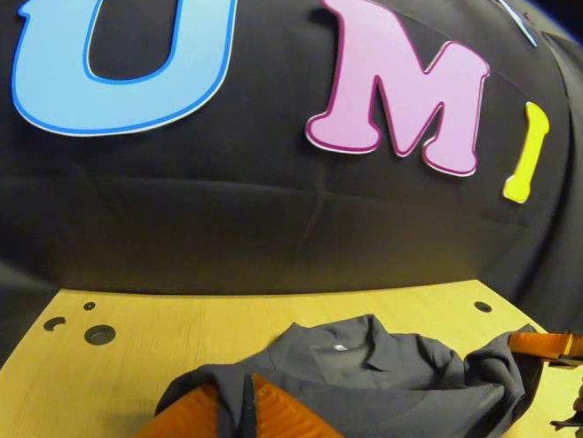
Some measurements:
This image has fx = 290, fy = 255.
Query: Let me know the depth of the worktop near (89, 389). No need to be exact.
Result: About 22cm
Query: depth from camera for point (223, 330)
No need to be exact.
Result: About 41cm
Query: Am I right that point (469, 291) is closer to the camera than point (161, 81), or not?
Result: No
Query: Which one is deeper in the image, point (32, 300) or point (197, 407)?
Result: Point (32, 300)
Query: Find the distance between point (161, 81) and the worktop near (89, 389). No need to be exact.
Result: About 43cm
